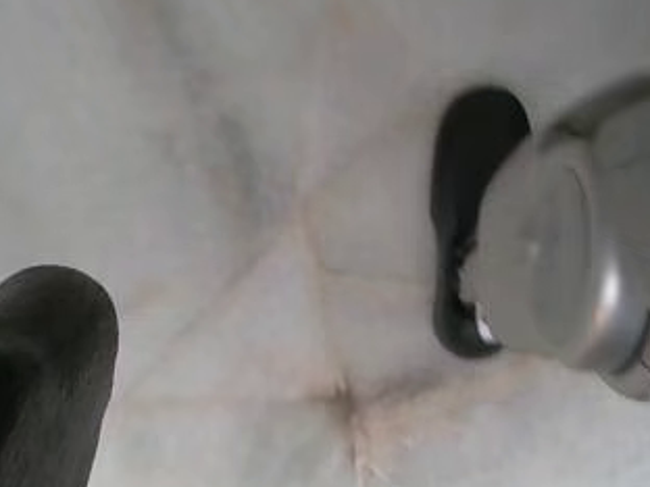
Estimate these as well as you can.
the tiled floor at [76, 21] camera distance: 58.1cm
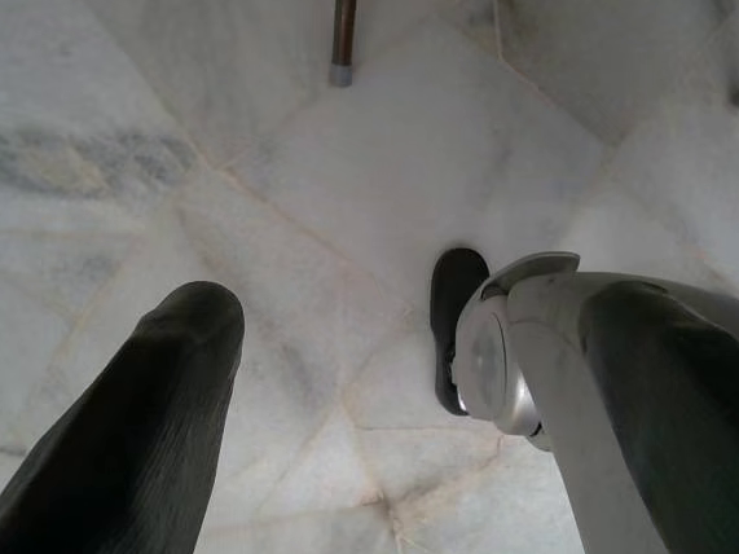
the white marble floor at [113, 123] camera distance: 57.2cm
